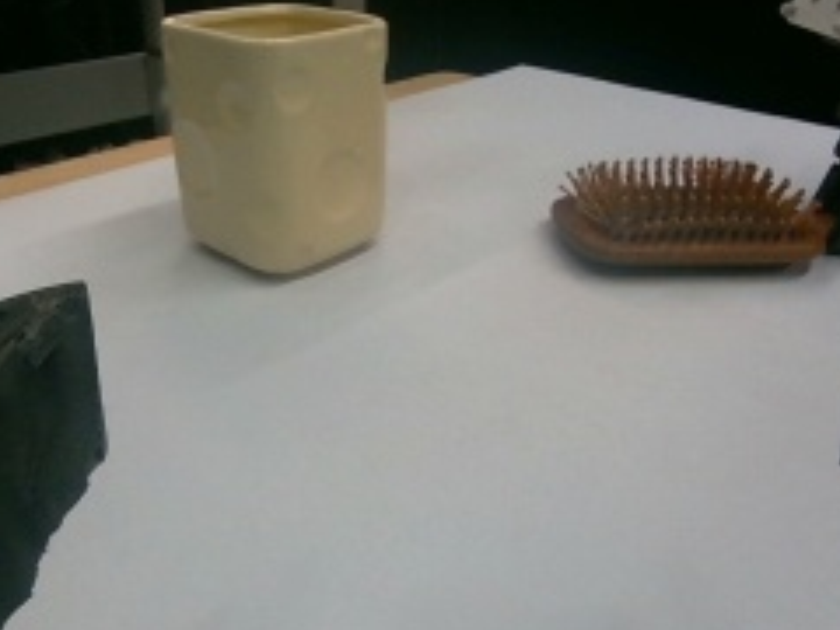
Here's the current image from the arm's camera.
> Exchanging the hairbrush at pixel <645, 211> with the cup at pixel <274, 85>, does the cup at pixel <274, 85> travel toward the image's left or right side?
right
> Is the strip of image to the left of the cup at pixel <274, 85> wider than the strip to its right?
no
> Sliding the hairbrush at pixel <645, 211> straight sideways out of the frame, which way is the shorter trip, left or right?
right
